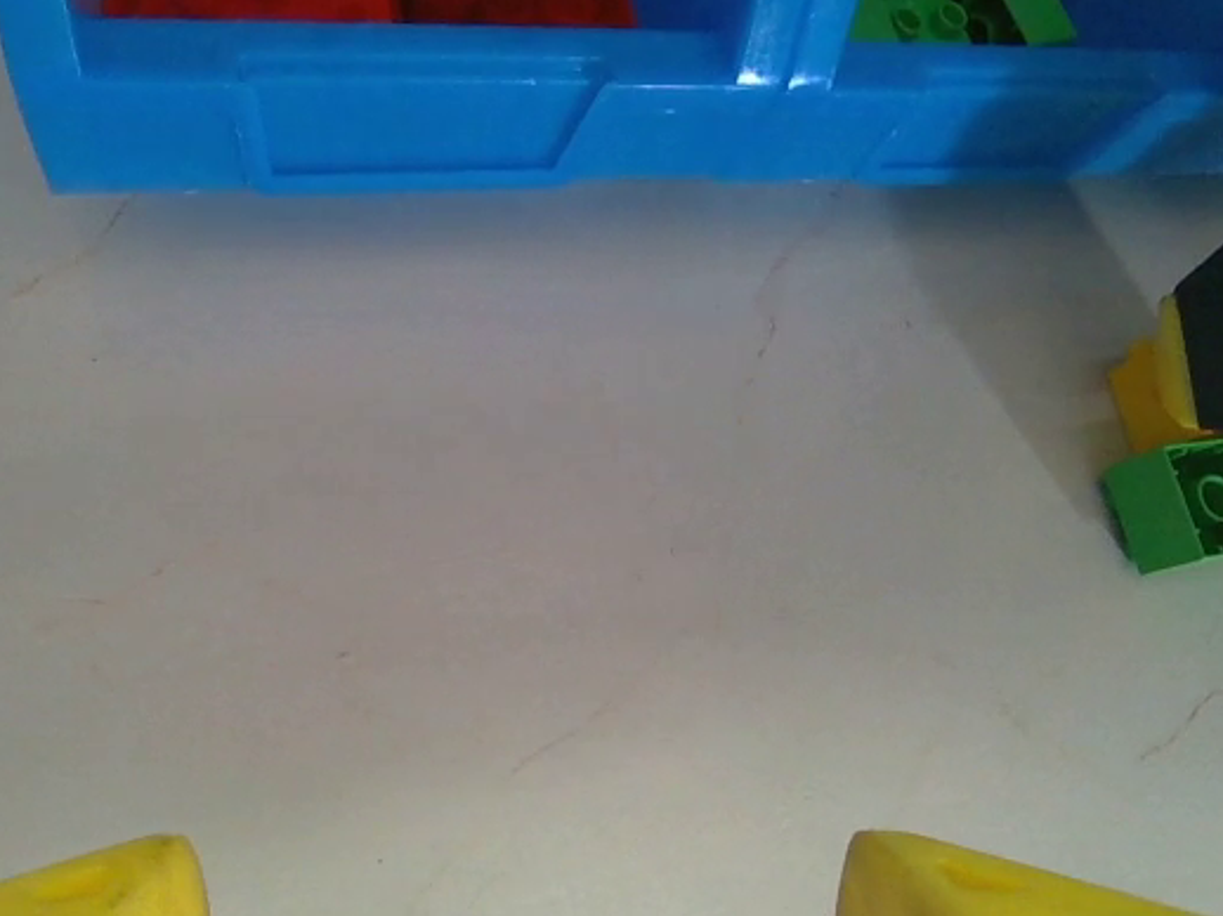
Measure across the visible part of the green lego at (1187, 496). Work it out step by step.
Real size: about 3.2 cm
Edges: (1176, 445), (1201, 561)
Apparent size = sqrt((1201 - 1176)^2 + (561 - 445)^2) = 119 px
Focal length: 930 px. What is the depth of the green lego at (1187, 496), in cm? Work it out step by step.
Distance from the camera = focal length * real size / apparent size = 930 * 3.2 / 119 = 25.0 cm
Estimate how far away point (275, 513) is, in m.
0.203
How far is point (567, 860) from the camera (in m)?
0.198
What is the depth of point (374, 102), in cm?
17.9
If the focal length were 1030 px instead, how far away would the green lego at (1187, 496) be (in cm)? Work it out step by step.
Distance from the camera = focal length * real size / apparent size = 1030 * 3.2 / 119 = 27.7 cm
